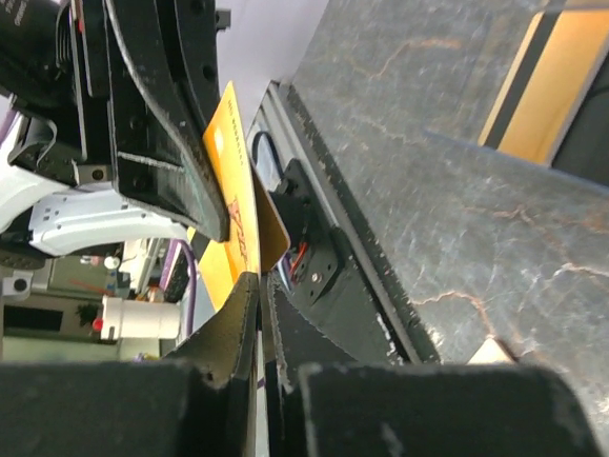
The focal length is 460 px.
Is the point at 276,107 more than 1 meter from where the picture was taken? Yes or no?
=> no
How far off is the point at 117,230 from whoever took this picture (metres)? Tell me briefly.
=> Close to 0.471 meters.
Based on this photo, what's the distance between the point at 555,118 and the point at 298,26 (metres)? Tell me briefly.
=> roughly 0.506 meters
What's the camera depth reading for the point at 144,51 (metres)? Tell me briefly.
=> The camera is 0.196 meters from the point at 144,51.
